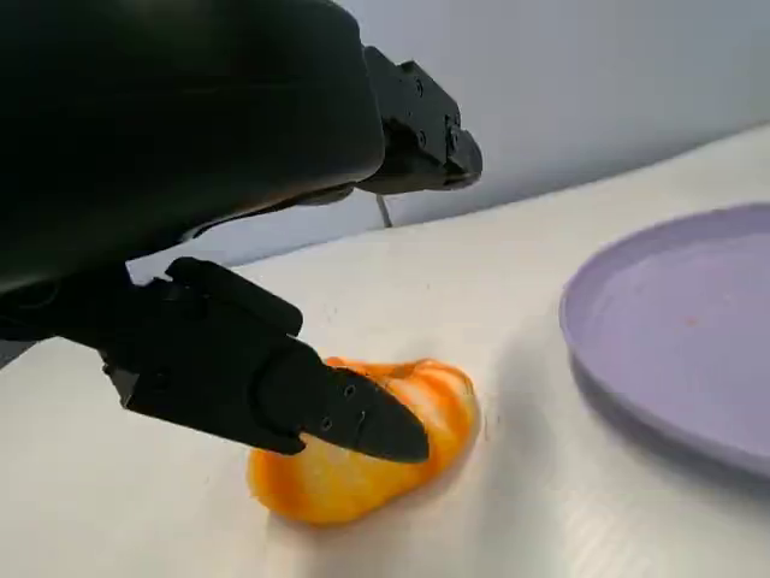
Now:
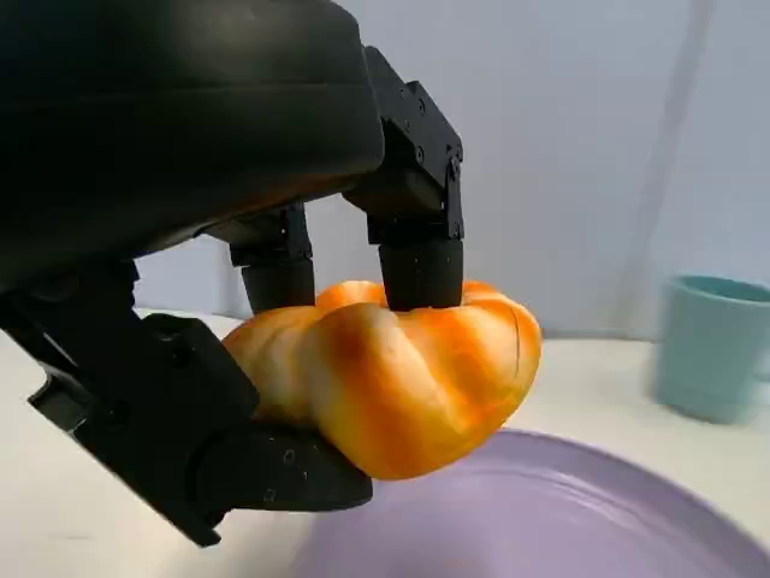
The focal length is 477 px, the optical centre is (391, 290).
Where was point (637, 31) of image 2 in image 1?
out of view
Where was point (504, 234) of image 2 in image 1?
[638, 58]
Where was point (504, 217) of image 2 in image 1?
[634, 40]
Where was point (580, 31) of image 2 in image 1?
out of view
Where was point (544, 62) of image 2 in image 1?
out of view
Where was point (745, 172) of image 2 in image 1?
out of view
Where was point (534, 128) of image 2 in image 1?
out of view
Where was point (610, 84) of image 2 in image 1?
out of view
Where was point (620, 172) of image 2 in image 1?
out of view
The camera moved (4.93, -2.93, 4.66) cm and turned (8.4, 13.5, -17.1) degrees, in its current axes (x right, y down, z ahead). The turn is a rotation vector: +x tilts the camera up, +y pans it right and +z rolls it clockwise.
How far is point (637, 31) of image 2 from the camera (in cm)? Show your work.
In image 1: out of view, so can't triangulate
Depth by eye ≈ 33.8 cm
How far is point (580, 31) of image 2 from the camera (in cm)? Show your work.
In image 1: out of view, so can't triangulate
Depth by eye ≈ 33.9 cm
